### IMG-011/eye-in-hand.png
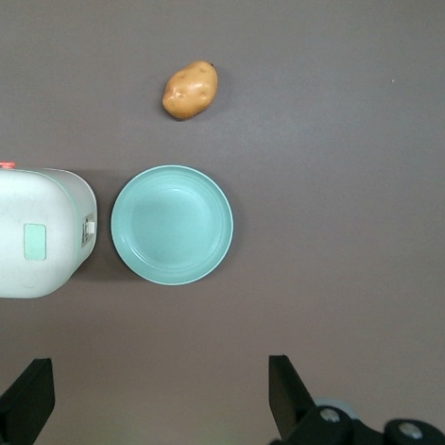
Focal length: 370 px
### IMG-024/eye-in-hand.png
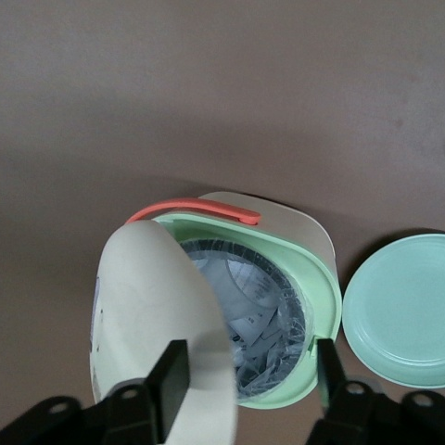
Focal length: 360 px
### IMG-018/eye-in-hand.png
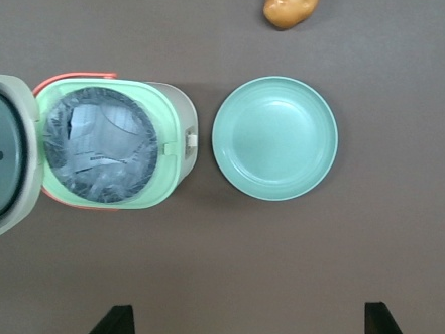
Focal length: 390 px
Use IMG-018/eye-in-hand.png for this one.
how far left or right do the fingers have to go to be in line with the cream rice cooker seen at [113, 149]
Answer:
187 mm left
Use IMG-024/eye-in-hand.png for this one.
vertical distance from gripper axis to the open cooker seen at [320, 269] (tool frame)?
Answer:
3 mm up
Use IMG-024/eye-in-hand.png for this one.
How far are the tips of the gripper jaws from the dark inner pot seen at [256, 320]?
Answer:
about 139 mm
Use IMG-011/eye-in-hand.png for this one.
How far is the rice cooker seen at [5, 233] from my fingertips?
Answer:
about 349 mm
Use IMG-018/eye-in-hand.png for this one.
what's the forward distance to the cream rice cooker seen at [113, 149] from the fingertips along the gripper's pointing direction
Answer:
about 311 mm
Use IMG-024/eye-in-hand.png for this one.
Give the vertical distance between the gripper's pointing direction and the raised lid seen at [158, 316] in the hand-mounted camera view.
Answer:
6 mm up
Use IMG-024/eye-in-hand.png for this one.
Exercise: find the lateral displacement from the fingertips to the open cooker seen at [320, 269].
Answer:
41 mm right
